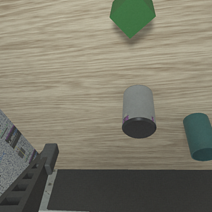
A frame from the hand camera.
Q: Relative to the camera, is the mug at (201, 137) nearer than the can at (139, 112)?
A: no
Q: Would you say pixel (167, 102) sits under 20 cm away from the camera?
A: no
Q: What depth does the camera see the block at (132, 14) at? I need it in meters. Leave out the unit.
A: 0.26
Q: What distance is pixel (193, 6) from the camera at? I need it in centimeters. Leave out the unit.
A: 31
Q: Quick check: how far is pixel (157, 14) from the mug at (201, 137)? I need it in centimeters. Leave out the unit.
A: 30
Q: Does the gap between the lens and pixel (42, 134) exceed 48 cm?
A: yes
